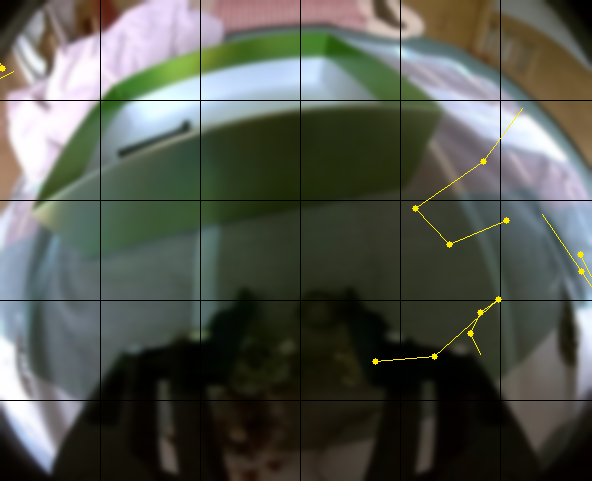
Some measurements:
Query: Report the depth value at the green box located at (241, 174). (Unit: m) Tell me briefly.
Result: I'd estimate 0.110 m.
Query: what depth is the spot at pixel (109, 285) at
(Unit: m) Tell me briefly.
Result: Roughly 0.122 m from the viewpoint.
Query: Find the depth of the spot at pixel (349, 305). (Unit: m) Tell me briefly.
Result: 0.111 m.
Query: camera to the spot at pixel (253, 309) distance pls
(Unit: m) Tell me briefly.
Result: I'd say 0.118 m.
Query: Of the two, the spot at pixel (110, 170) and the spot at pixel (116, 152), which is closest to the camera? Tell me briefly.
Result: The spot at pixel (110, 170) sits closer.
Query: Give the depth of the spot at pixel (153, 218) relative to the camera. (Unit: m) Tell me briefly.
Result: 0.119 m, roughly.
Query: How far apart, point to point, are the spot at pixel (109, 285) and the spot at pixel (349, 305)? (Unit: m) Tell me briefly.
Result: Best guess: 0.164 m.
